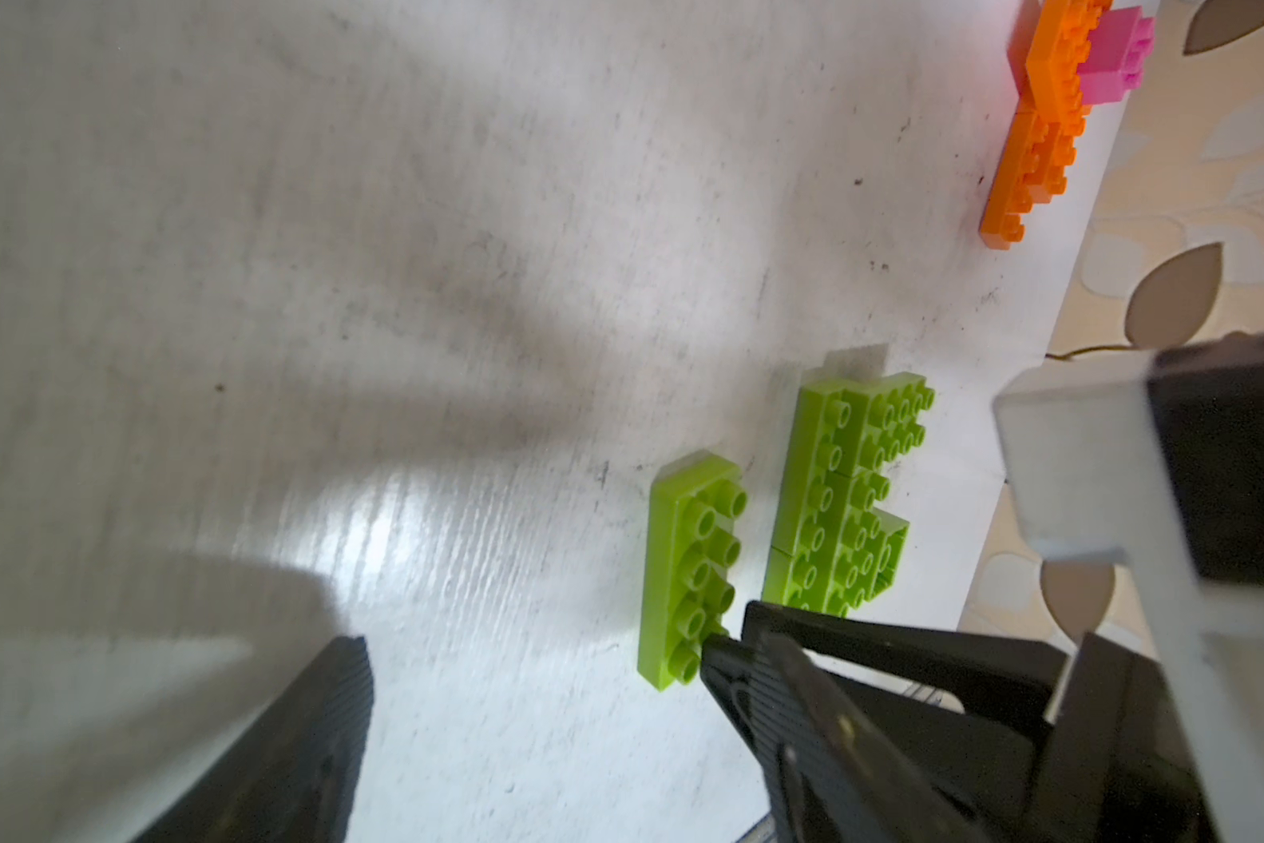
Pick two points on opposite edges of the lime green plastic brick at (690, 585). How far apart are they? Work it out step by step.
True size ~ 6.5 cm
Edges: (683, 683), (701, 460)
Size in the image = sqrt((701 - 683)**2 + (683 - 460)**2) = 224 px
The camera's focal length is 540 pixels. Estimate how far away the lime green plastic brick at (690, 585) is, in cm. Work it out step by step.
Depth = focal length * true size / size in the image = 540 * 6.5 / 224 = 15.7 cm
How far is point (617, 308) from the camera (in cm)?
12.7
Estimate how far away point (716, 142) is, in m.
0.137
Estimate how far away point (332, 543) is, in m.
0.095
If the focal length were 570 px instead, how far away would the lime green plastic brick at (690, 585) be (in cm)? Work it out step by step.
Depth = focal length * true size / size in the image = 570 * 6.5 / 224 = 16.5 cm
